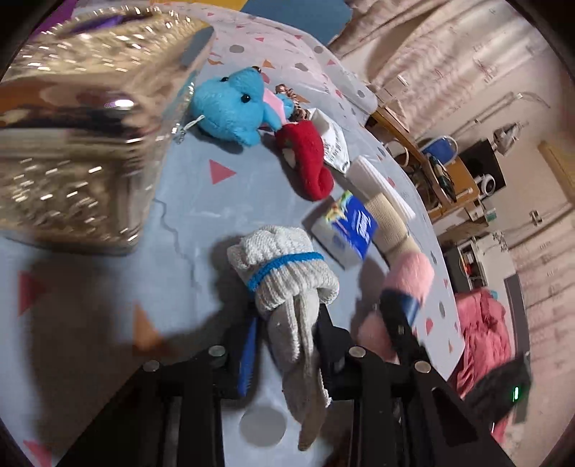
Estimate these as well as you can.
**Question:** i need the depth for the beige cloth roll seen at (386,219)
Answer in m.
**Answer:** 0.25 meters.

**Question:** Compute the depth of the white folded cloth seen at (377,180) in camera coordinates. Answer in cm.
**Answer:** 25 centimeters.

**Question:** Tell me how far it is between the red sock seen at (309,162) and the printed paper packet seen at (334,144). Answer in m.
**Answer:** 0.09 meters.

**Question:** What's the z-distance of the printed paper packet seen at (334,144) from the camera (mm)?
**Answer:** 265 millimeters.

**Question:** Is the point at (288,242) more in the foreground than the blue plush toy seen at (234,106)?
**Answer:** Yes.

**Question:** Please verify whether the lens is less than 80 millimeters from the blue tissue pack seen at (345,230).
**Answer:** No.

